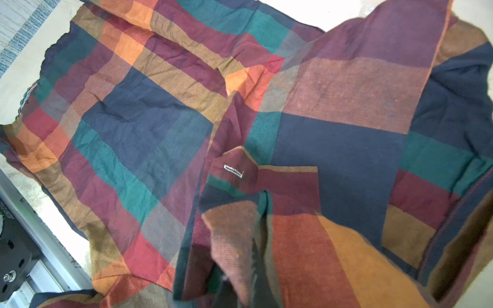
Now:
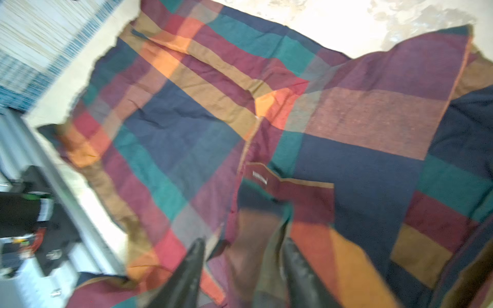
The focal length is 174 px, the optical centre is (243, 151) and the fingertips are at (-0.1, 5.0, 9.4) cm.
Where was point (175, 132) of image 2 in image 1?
[141, 125]
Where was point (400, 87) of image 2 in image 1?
[383, 54]
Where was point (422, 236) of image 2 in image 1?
[406, 214]
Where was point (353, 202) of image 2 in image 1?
[335, 183]
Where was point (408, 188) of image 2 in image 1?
[393, 165]
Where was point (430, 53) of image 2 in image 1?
[412, 15]
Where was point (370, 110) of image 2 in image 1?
[353, 81]
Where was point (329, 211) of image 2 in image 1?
[314, 197]
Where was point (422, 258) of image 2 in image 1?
[406, 237]
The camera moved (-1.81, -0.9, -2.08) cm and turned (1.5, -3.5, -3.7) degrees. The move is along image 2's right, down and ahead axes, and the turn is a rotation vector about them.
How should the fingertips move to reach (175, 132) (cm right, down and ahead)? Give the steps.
Same point in image 1: (141, 125)
Lens distortion: small
Corrected for the turn = (141, 125) rotated by (-1.5, 3.5, 3.7) degrees = (157, 124)
Shift in x = 157 - 175 = -18 px
Pixels from centre = 157 - 243 = -86 px
Depth = (focal length * move right - pixels from centre * move ahead) / shift = (174 * (-1.81) - (-86) * (-2.08)) / (-18) = (-314.94 - 178.88) / (-18) = -493.82 / (-18) = 27.4 cm
Right of the camera = (x - centre x) * depth / focal length = (175 - 243) * 27.4 / 174 = -10.7 cm
Down from the camera = (y - centre y) * depth / focal length = (132 - 151) * 27.4 / 174 = -3.0 cm
Offset = (right, down, depth) - fingertips = (-10.7, -3.0, 27.4) - (-0.1, 5.0, 9.4) = (-10.6, -8.0, 18.0) cm
Would closing now pinch that exact spot? no
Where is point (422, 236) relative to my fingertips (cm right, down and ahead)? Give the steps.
Same point in image 1: (406, 214)
Lens distortion: small
Corrected for the turn = (406, 214) rotated by (-1.5, 3.5, 3.7) degrees = (424, 235)
Shift in x = 424 - 422 = 2 px, too small to triangulate
Estimated depth ≈ 15.8 cm
Right of the camera ≈ 16.4 cm
Down from the camera ≈ 7.2 cm
Offset = (right, down, depth) - fingertips = (16.4, 7.2, 15.8) - (-0.1, 5.0, 9.4) = (16.5, 2.2, 6.4) cm
Would closing now pinch that exact spot? no
